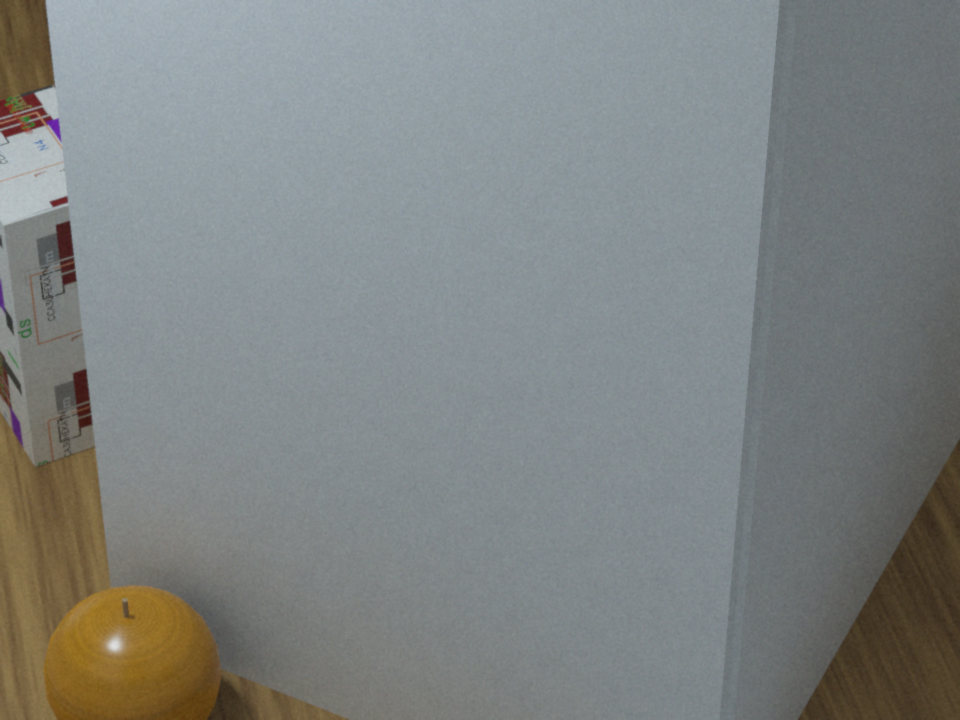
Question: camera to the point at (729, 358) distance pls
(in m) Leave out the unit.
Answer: 1.14

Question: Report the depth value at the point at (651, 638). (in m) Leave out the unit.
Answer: 1.25

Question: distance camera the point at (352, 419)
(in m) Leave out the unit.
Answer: 1.26

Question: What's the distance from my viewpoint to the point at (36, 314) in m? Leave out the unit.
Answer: 1.45

